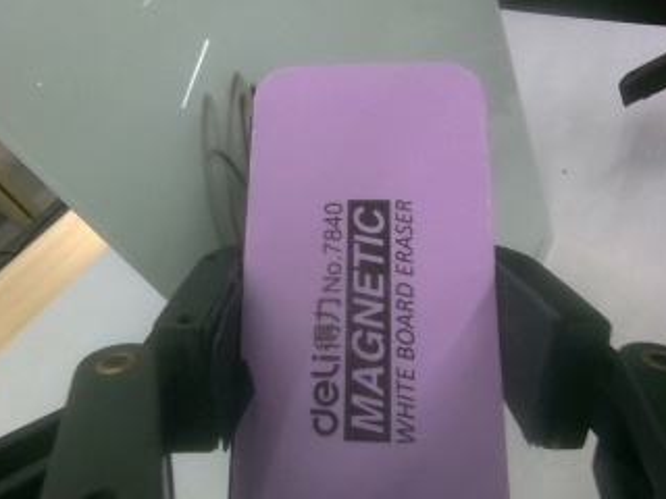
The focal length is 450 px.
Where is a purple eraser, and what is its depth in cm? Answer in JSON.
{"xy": [371, 421], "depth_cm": 8.0}
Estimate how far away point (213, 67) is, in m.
0.12
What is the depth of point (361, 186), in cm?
8.7
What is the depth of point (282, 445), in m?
0.08
